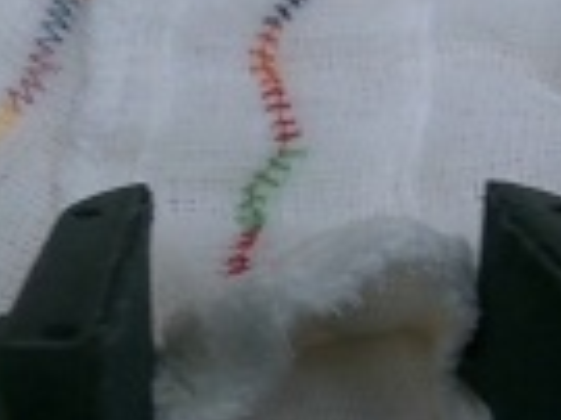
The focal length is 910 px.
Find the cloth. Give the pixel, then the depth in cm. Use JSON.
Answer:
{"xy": [342, 68], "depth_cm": 13.9}

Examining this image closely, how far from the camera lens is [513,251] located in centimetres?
8.9

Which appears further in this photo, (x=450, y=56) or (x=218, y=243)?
(x=450, y=56)

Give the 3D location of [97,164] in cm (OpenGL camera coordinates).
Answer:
(-2.4, 0.6, -11.9)

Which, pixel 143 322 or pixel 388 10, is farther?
pixel 388 10

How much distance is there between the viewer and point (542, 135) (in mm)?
139

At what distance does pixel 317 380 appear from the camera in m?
0.104

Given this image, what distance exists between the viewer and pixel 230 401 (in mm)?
99

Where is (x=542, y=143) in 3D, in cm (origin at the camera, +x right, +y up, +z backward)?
(3.9, 1.0, -13.8)

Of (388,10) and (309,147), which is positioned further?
(388,10)

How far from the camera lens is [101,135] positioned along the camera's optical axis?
0.122 metres

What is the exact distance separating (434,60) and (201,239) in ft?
0.179

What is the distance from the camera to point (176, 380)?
0.329ft

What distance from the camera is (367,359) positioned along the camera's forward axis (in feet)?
0.347

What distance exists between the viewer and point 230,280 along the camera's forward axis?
4.36 inches

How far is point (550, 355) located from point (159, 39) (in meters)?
0.079

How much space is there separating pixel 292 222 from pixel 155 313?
23 millimetres
